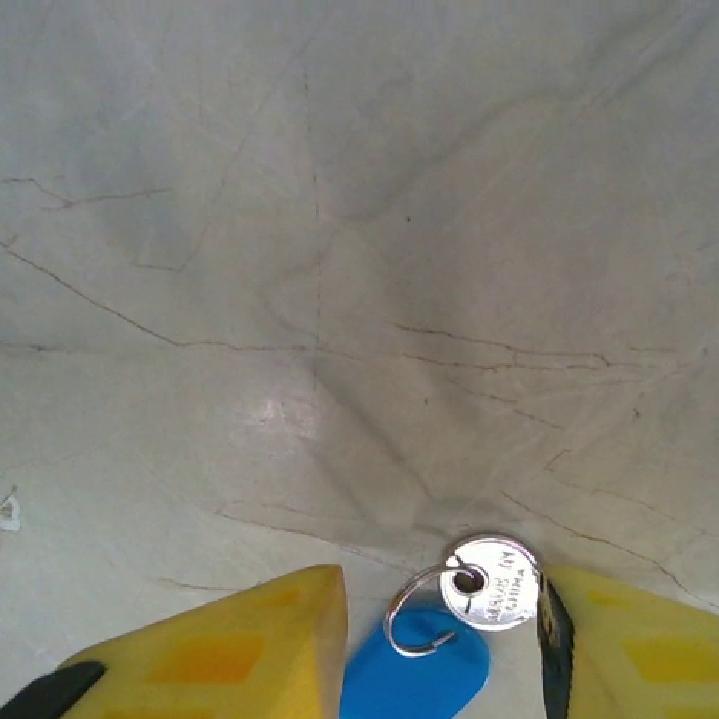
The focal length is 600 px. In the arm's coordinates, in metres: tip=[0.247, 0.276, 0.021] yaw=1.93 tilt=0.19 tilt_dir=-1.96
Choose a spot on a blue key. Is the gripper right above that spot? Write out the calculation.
Blue key: pixel (413, 686)
Where the gripper would land: (448, 560)
Gap right in the picture ~ -0.007 m
Gap up in the picture ~ -0.027 m
Picture right, in the arm's axes = (cos(yaw), sin(yaw)) = (cos(1.93), sin(1.93)) = (-0.352, 0.936)
Picture up, in the arm's axes = (-sin(yaw), cos(yaw)) = (-0.936, -0.352)
Move = gap right * picture right + gap up * picture up = -0.007 * (-0.352, 0.936) + (-0.027) * (-0.936, -0.352) = (0.028, 0.003) m
Target = tip + move = (0.247, 0.276) + (0.028, 0.003) = (0.275, 0.279) m
Length of the move = sqrt(0.028**2 + 0.003**2) = 0.028 m
Lined up (within 0.02 m)? 0.028 >= 0.02, so no
